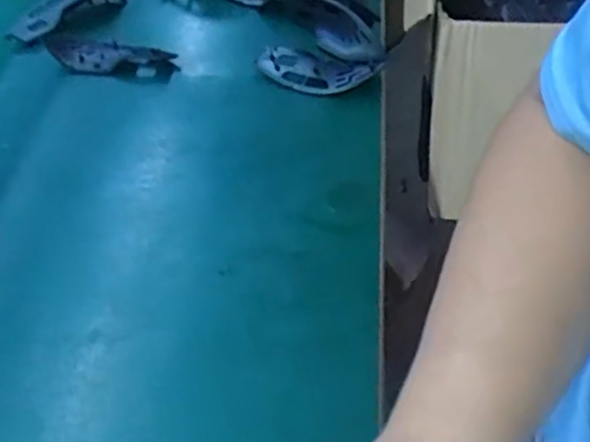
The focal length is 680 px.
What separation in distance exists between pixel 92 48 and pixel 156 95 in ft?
0.24

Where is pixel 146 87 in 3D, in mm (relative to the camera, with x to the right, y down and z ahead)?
(-114, -103, 515)

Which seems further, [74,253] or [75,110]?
[75,110]

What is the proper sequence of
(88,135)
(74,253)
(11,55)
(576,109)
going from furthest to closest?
(11,55)
(88,135)
(74,253)
(576,109)

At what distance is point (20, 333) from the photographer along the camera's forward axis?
380 mm

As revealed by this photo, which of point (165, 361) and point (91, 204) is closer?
point (165, 361)

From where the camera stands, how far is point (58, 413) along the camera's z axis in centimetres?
35.1

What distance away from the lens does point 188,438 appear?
34.3cm

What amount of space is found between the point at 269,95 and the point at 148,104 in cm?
9.0

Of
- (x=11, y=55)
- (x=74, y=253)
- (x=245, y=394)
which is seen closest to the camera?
(x=245, y=394)

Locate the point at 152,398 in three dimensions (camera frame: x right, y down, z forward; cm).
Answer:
(-7.5, 9.4, 35.6)

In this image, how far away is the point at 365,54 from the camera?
0.52m

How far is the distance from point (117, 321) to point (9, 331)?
0.06 m

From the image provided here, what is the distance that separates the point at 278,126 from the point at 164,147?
0.08 meters

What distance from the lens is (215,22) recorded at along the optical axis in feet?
1.91

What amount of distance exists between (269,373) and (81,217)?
163mm

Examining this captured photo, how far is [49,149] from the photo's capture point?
469 mm

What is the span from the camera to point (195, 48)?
548mm

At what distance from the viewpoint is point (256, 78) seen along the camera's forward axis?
515 mm

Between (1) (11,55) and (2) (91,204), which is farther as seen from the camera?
(1) (11,55)

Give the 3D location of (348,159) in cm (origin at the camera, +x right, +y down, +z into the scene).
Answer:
(3.6, -4.1, 45.7)

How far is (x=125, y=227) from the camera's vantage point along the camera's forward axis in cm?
42.6

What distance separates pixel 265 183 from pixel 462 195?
0.21 m
